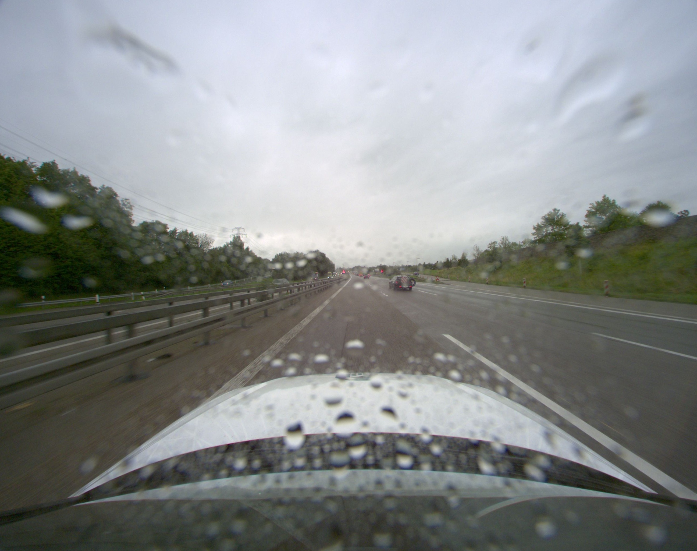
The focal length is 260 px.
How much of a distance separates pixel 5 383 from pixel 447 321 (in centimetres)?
853

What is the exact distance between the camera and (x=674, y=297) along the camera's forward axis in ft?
45.3

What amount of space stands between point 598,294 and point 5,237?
50.5 metres

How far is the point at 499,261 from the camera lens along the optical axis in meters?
48.8

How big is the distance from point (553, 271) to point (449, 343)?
34.3 meters

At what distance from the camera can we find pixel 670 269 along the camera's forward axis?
722 inches

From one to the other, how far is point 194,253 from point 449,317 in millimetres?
73026

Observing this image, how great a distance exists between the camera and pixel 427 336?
6.27 metres

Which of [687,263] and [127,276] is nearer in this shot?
[687,263]

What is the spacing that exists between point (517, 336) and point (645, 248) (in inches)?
1064

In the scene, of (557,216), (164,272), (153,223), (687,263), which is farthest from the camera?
(153,223)

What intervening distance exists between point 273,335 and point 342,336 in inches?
70.8

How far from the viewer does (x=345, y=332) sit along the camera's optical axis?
274 inches

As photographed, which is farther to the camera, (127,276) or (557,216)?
(557,216)

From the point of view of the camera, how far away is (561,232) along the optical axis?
45.5m

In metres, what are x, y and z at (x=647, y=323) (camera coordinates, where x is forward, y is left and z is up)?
(7.53, -8.49, -1.41)

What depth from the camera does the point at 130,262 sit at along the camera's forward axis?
133ft

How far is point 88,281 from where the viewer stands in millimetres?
34234

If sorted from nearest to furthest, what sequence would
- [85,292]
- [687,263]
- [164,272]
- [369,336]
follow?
[369,336] → [687,263] → [85,292] → [164,272]

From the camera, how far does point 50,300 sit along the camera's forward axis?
98.1 ft

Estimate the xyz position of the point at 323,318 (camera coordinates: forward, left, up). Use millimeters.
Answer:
(9229, 1059, -1567)

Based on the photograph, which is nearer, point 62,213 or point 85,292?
point 62,213

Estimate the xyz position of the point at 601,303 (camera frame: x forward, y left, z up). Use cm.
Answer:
(1258, -1196, -139)
